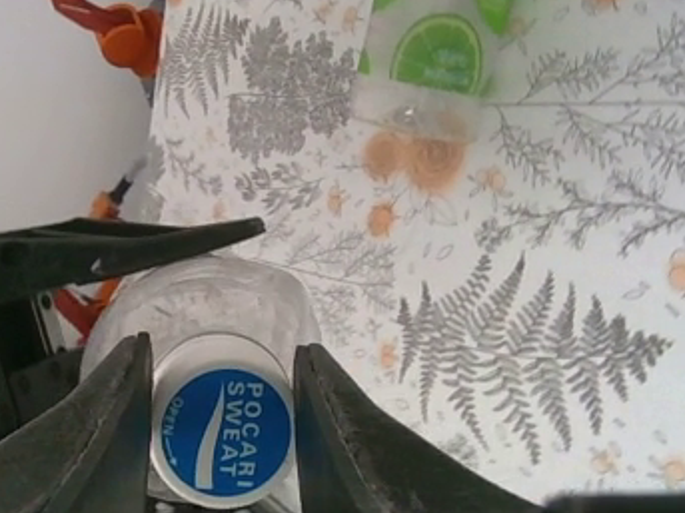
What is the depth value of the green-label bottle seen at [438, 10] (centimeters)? Around 37.9 centimeters.
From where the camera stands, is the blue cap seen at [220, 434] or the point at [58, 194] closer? The closer one is the blue cap seen at [220, 434].
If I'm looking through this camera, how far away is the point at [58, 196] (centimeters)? I'd estimate 75.3 centimeters.
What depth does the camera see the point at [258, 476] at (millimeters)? The camera is 139 millimeters from the point at [258, 476].
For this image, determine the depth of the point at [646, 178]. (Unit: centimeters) I'd estimate 35.7 centimeters.
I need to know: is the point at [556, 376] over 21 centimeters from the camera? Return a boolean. True
